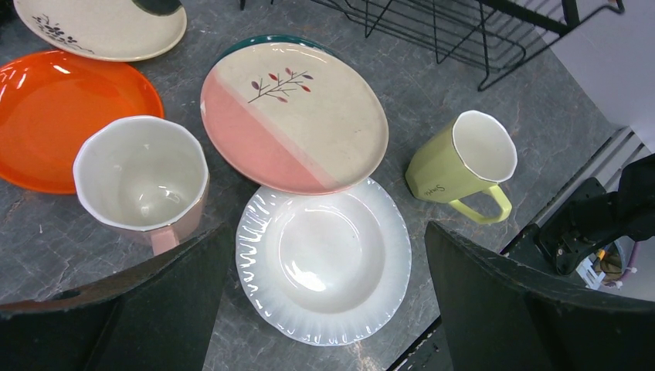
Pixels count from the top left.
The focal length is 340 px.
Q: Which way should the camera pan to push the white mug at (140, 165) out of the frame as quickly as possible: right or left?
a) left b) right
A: b) right
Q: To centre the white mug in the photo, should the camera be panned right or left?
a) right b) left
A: b) left
